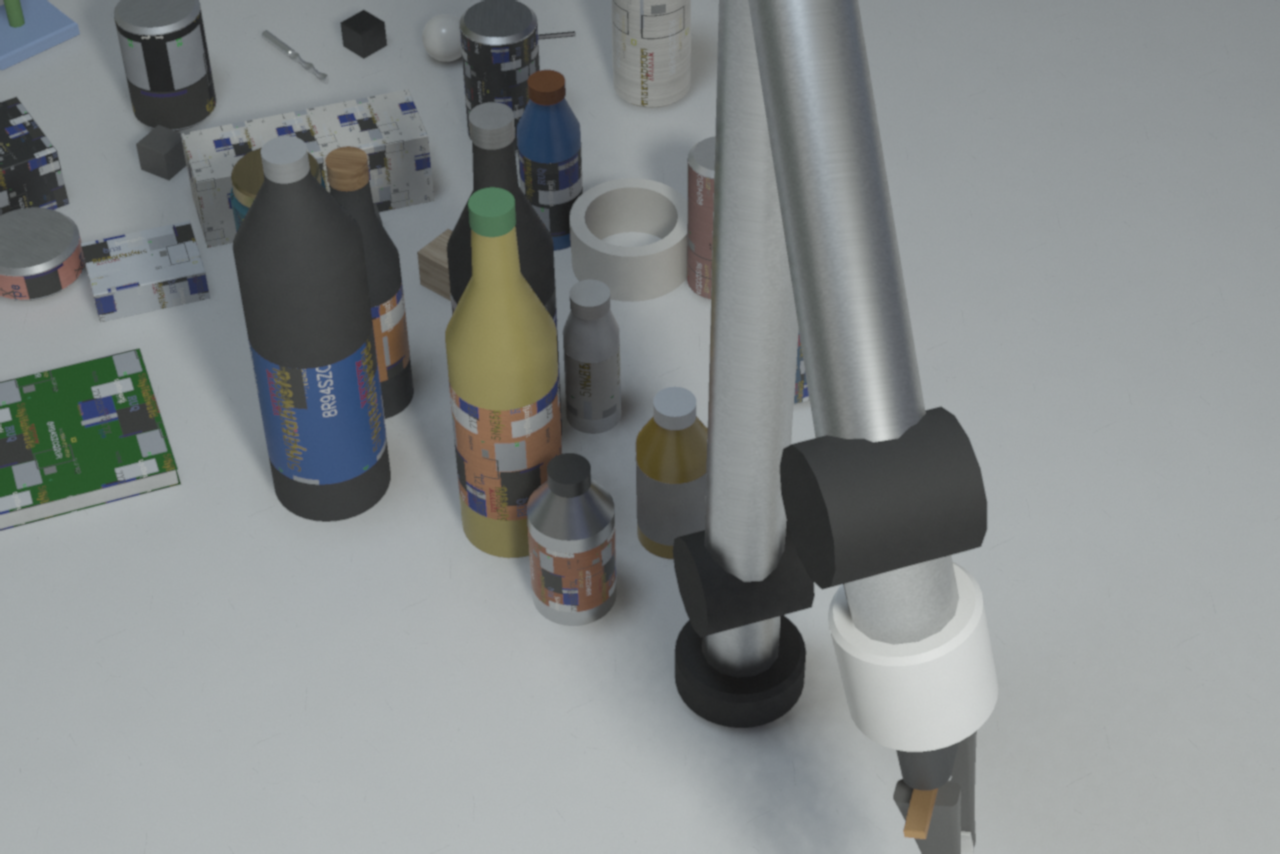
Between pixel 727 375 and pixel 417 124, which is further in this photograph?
pixel 417 124

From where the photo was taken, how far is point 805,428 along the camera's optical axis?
5.820 feet

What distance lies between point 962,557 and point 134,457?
61.9 cm

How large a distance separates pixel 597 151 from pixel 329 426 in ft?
1.588

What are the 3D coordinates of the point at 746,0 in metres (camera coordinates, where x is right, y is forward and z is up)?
(0.054, 1.168, 0.215)

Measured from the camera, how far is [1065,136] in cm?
202.9

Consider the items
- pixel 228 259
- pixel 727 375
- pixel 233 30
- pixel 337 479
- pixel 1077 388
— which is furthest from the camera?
pixel 233 30

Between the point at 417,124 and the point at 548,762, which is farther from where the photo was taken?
the point at 417,124

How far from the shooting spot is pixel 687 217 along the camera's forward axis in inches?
72.57

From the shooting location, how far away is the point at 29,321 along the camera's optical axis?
1869mm

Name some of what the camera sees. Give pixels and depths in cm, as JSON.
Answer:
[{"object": "box", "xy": [145, 271], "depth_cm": 186.6}]

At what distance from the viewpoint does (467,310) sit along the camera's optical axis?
154.5 centimetres

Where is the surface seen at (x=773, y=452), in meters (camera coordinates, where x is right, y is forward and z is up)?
(0.081, 1.407, -0.015)

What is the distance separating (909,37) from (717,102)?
94.3 centimetres

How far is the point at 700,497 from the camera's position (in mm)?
1643

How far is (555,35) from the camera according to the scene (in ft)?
7.013

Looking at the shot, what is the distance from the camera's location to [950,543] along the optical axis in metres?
1.044

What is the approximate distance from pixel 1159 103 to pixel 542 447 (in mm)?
756
